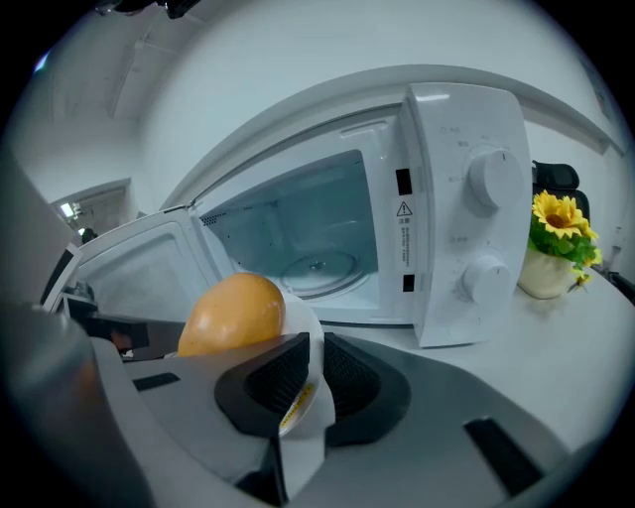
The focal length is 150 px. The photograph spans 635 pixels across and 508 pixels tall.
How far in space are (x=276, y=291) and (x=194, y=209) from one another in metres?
0.244

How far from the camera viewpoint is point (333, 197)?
1.281 ft

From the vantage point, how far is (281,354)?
0.073 metres

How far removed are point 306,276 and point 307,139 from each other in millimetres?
244

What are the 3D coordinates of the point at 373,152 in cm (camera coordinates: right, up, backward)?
(4.7, 9.2, -11.0)

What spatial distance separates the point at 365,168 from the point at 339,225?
0.997ft

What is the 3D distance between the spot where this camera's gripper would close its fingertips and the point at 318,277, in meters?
0.188

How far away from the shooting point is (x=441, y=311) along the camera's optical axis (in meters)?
0.114

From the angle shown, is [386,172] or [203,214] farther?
[203,214]

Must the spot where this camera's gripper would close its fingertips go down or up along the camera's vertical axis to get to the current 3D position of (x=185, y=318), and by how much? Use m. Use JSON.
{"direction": "down", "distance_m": 0.054}

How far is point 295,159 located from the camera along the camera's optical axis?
0.439ft

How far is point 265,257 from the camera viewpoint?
1.348 feet

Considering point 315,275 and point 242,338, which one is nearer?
point 242,338

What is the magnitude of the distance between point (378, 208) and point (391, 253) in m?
0.046

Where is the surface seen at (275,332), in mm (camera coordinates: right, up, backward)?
(-32, -56, -103)

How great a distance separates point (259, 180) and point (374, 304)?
8.23 inches

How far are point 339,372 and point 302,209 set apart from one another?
16.72 inches

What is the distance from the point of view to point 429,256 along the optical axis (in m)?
0.109

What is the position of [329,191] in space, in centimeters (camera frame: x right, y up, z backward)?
(3.1, 18.0, -38.6)

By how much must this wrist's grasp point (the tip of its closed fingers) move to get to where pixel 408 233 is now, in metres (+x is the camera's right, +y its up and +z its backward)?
(0.092, 0.076, -0.022)

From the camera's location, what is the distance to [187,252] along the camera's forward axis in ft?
0.696

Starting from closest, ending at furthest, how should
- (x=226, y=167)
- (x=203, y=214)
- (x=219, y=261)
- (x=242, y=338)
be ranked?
(x=242, y=338)
(x=226, y=167)
(x=203, y=214)
(x=219, y=261)

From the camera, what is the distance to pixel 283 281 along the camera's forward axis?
314 mm

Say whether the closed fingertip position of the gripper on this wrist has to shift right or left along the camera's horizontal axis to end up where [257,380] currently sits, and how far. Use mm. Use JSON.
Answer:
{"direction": "left", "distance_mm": 21}

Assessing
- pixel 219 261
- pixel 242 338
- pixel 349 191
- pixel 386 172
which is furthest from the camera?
pixel 349 191

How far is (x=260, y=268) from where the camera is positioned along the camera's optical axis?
377mm

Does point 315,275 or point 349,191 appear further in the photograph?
point 349,191
